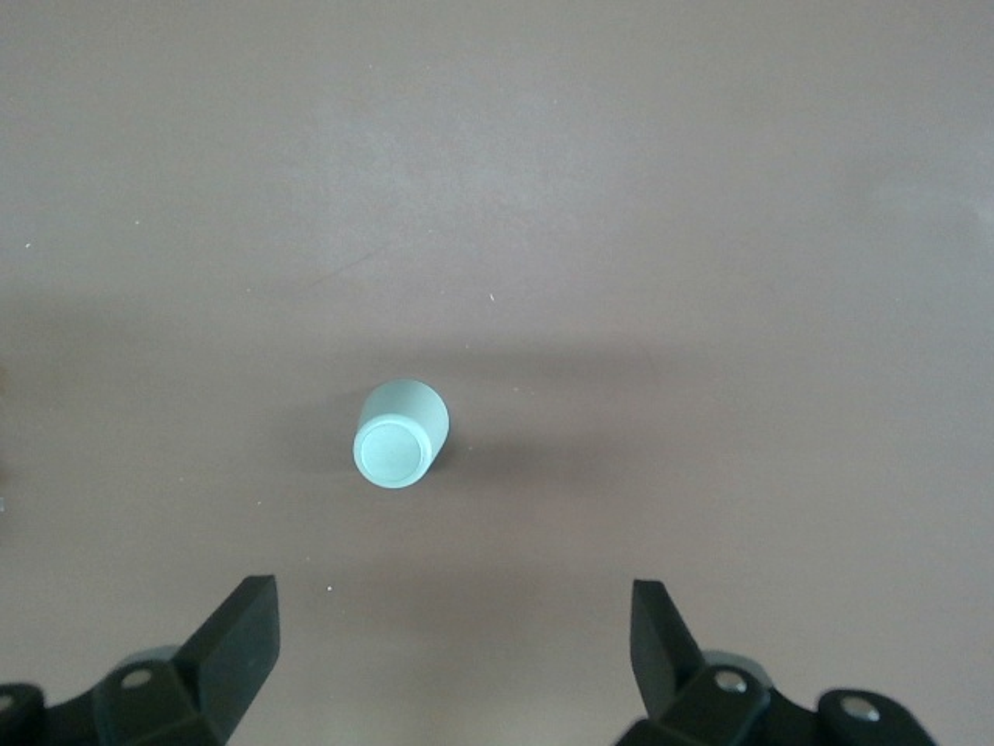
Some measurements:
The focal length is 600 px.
Input: Verify: width of the pale blue cup > 13 cm? Write 1 for yes and 0 for no.
Output: 0
Input: What's the range from the camera to the pale blue cup? Use centimetres.
Output: 42.8 cm
